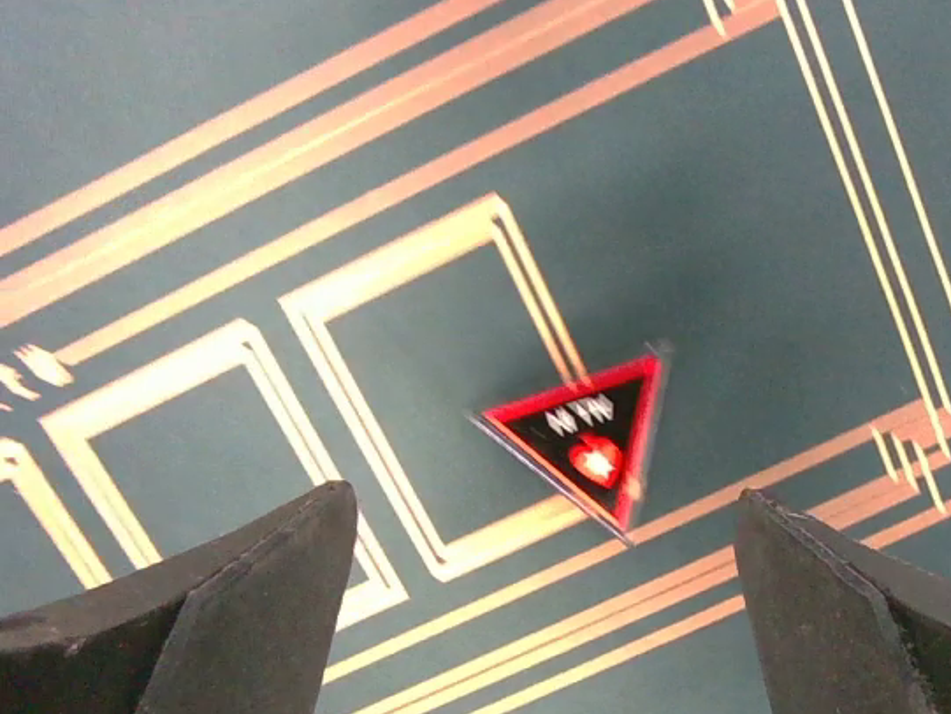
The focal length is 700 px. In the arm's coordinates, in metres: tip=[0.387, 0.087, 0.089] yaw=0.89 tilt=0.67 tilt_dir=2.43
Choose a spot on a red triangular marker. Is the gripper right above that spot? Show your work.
Red triangular marker: at (584, 433)
Where the gripper would land: (541, 422)
Offset right in the image ≈ 0.015 m
Offset up in the image ≈ -0.004 m
Image right, in the arm's axes = (cos(yaw), sin(yaw)) = (cos(0.89), sin(0.89)) = (0.629, 0.777)
Image up, in the arm's axes = (-sin(yaw), cos(yaw)) = (-0.777, 0.629)
Move = offset right × image right + offset up × image up = 0.015 × (0.629, 0.777) + (-0.004) × (-0.777, 0.629) = (0.013, 0.009) m
Target = tip + move = (0.387, 0.087) + (0.013, 0.009) = (0.400, 0.096) m
Distance to move = √(0.013² + 0.009²) = 0.016 m
Lined up (within 0.02 m)? 0.016 < 0.02, so yes
